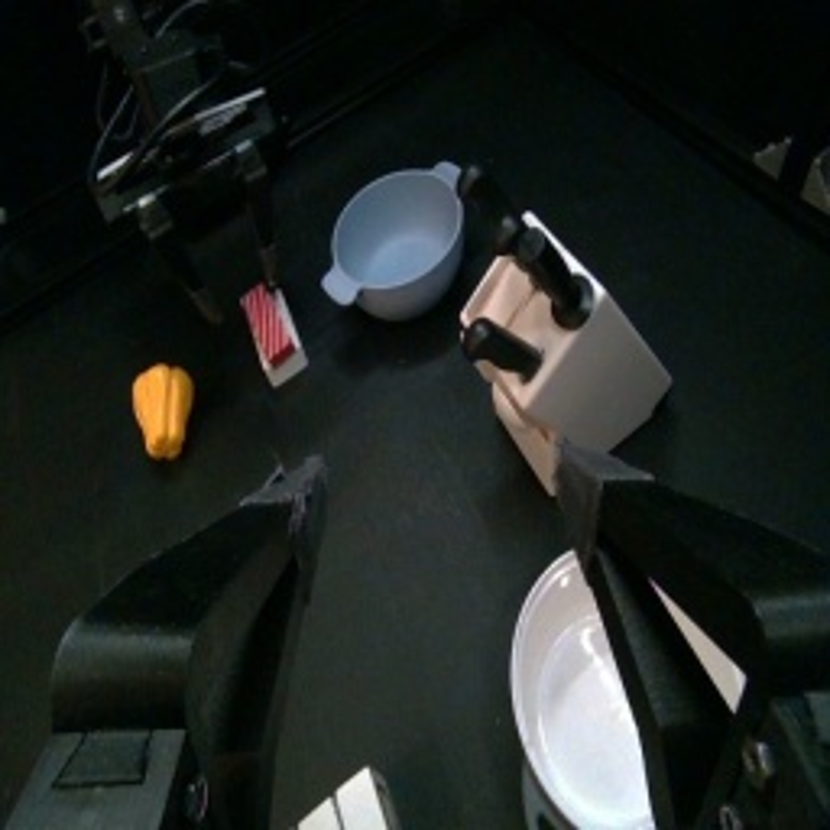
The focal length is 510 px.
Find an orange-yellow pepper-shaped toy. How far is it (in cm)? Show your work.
Position in the image: (163, 397)
Opposite edges: (134, 411), (189, 411)
Size in pixels = 189 - 134 = 55 px
Real size ~ 4.6 cm
Distance = focal length * real size / size in pixels = 510 * 4.6 / 55 = 42.7 cm
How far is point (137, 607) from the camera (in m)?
0.077
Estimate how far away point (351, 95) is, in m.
0.648
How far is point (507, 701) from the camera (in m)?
0.298
